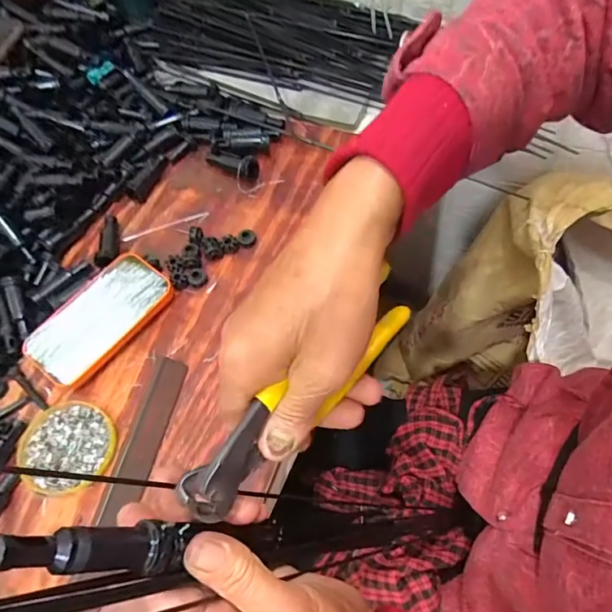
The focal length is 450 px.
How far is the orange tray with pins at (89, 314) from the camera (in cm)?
45.8
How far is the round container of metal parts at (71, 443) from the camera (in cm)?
41.9
